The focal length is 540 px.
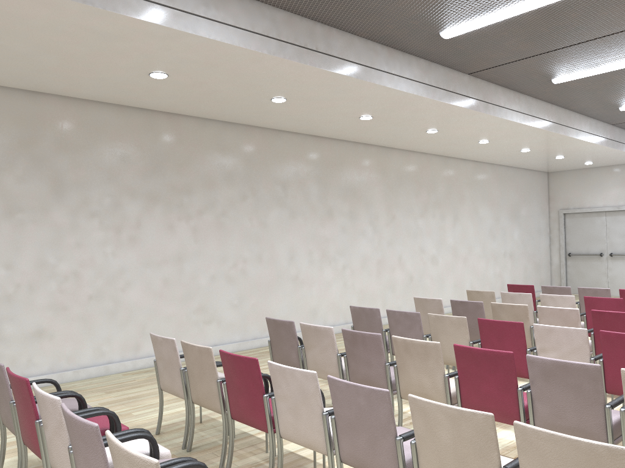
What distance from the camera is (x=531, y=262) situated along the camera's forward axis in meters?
14.8

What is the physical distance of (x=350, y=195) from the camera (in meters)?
10.1

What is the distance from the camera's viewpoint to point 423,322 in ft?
23.2

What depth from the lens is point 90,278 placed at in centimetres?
683

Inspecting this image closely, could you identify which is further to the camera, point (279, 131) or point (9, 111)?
point (279, 131)

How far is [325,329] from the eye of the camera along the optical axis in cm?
478

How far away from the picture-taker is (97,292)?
689cm

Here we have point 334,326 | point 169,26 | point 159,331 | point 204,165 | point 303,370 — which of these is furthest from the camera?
point 334,326

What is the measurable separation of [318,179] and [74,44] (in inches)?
203

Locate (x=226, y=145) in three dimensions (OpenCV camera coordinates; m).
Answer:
(-1.32, -1.36, 8.25)

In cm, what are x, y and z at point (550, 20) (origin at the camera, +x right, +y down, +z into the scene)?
(259, -234, 590)

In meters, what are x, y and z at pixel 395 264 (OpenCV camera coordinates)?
(1.68, 0.61, 10.89)

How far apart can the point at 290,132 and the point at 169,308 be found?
3.57m

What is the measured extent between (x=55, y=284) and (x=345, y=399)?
16.1 ft

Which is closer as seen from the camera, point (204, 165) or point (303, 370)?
point (303, 370)

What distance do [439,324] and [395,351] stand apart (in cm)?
129

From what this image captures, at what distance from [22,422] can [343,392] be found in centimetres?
199

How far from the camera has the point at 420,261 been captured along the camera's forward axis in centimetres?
1145

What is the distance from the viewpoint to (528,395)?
3.47 m

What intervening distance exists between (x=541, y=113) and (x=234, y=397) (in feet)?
25.7

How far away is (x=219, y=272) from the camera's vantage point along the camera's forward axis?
26.6ft

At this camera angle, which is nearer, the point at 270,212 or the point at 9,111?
the point at 9,111

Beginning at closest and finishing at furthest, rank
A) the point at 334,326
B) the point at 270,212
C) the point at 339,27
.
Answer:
the point at 339,27
the point at 270,212
the point at 334,326
